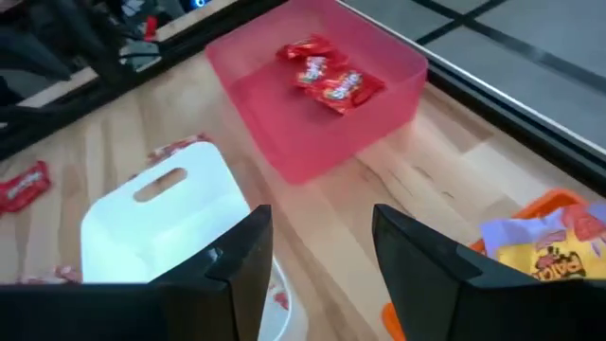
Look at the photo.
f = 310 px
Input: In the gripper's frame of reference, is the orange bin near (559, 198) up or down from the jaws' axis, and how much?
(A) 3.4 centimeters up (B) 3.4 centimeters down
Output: B
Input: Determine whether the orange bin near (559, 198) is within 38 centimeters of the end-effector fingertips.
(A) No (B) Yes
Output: B
